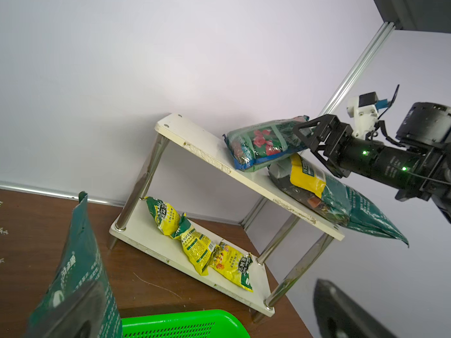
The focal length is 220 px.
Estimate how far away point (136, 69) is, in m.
0.56
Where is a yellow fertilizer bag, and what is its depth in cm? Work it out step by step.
Position in the image: (199, 247)
Opposite edges: (186, 253), (204, 235)
Size in the image = √((204 − 186)² + (253 − 235)²) = 25 px
Actual size ≈ 6.9 cm
Depth = focal length × actual size / size in the image = 220 × 6.9 / 25 = 60.7 cm
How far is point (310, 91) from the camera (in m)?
0.81
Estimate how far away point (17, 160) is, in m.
0.56
